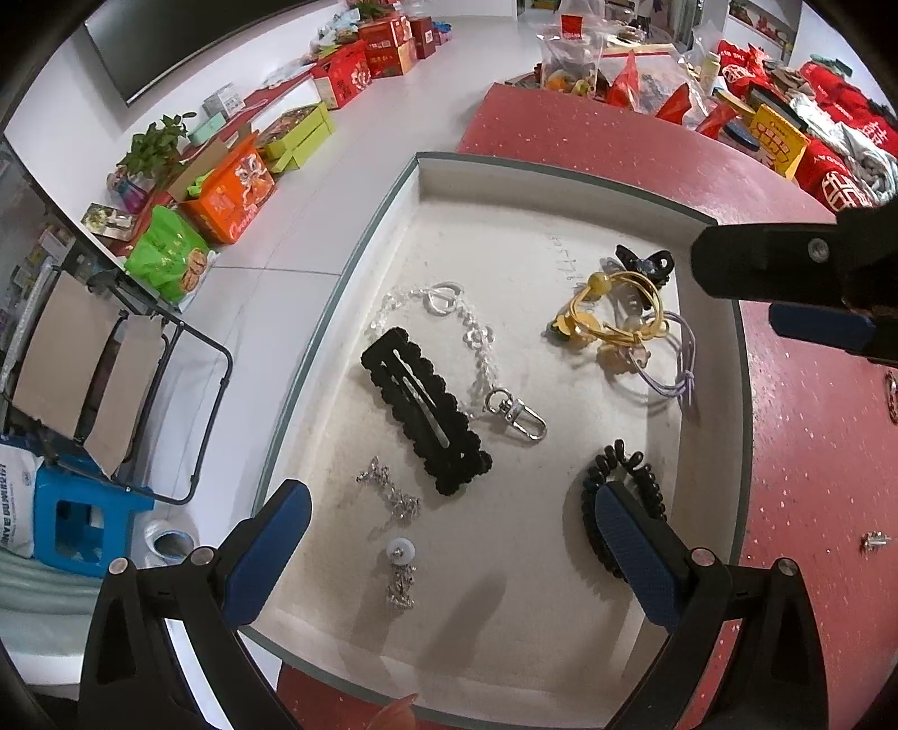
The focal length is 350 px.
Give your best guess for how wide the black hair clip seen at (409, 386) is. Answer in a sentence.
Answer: It measures about 1 inch.
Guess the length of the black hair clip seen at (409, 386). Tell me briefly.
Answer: Maybe 3 inches.
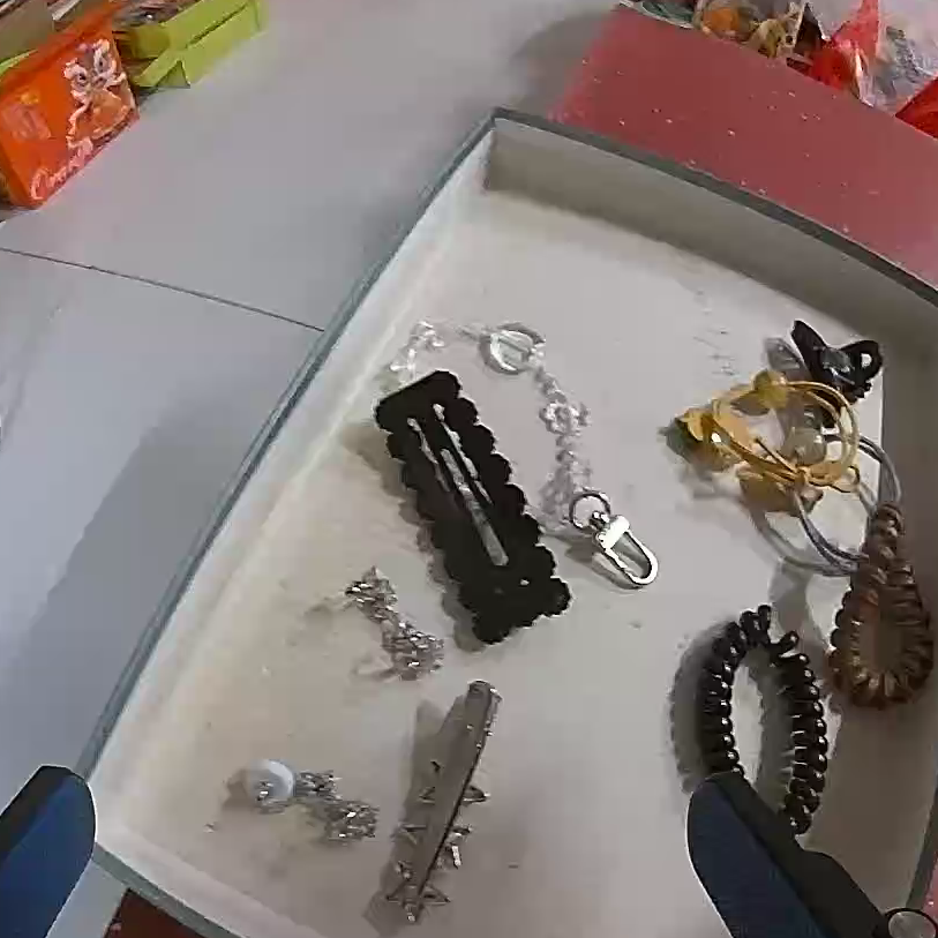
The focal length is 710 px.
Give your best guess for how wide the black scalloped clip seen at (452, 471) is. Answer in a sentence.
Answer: It measures about 1 inch.
